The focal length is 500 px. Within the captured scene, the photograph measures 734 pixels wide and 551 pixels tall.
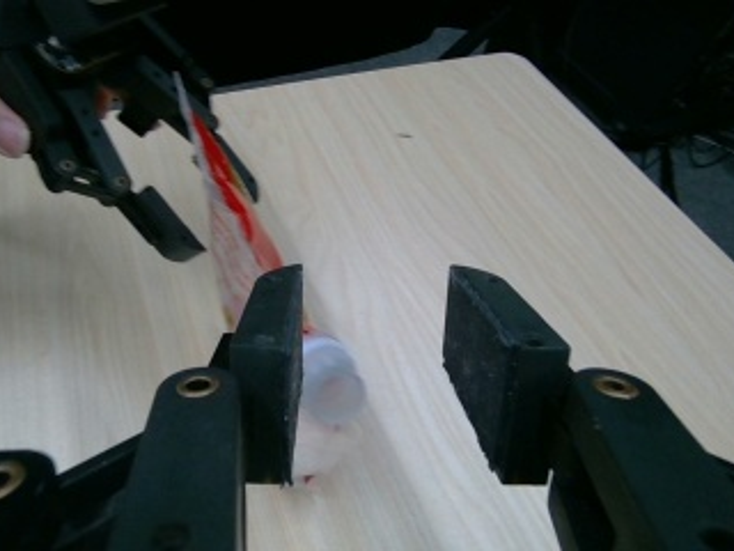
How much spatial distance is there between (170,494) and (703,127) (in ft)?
6.290

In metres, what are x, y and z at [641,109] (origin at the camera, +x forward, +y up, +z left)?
(1.448, 0.467, -0.766)

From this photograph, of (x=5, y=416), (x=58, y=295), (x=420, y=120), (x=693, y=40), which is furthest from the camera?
(x=693, y=40)

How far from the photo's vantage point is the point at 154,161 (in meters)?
0.423

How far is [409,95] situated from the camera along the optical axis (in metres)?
0.534

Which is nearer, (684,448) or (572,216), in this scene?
(684,448)

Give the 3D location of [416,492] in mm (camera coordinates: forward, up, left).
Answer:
(307, -133, -30)

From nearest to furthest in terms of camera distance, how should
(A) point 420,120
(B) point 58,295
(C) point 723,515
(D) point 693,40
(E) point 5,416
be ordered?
(C) point 723,515, (E) point 5,416, (B) point 58,295, (A) point 420,120, (D) point 693,40

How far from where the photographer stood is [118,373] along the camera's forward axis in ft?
1.033

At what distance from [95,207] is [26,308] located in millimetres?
98

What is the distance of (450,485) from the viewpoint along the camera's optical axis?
0.313 meters

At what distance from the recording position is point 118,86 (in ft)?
0.772

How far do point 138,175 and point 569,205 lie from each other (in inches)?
15.28

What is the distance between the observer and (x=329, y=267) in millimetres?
392

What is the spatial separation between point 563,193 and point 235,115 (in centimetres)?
32.2

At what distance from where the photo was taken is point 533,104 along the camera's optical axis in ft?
1.833

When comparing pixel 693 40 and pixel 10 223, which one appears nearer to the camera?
pixel 10 223

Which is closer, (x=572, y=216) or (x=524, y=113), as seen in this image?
(x=572, y=216)

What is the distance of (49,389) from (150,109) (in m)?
0.189

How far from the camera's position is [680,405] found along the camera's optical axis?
0.375 metres

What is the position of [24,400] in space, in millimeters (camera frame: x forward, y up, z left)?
(294, -78, 214)

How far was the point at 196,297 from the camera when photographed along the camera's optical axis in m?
0.356

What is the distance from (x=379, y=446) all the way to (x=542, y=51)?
1.431m
